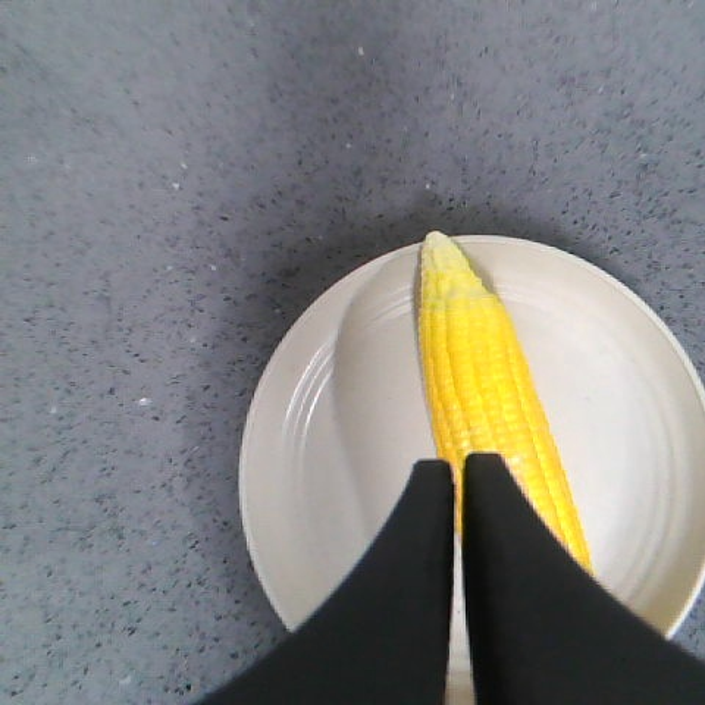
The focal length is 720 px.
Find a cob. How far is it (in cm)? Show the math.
Pixel: (485, 403)
Endpoints: (432, 425), (535, 392)
Apparent size = √((535 − 432)² + (425 − 392)²) = 108 px
True size ≈ 4.4 cm
Depth = focal length × true size / apparent size = 720 × 4.4 / 108 = 29.3 cm
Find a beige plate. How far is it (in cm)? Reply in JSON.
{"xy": [338, 429], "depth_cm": 31.8}
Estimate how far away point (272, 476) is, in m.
0.306
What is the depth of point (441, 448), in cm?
28.8
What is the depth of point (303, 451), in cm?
31.3
